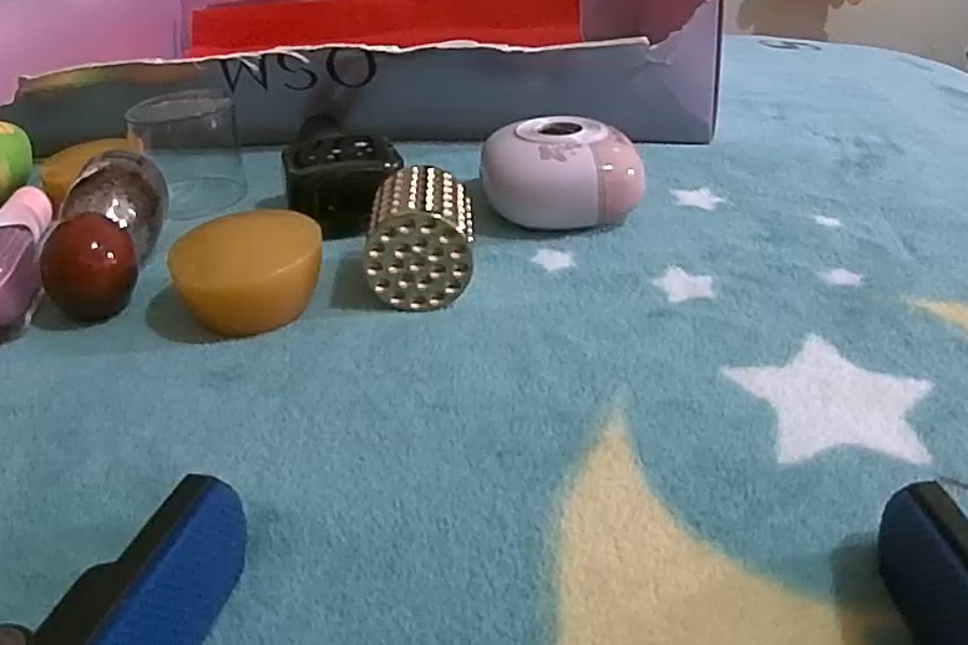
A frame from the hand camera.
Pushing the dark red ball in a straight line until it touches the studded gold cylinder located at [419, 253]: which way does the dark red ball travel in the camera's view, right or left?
Right
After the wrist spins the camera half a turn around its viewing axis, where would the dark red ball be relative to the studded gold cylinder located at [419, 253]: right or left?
Right
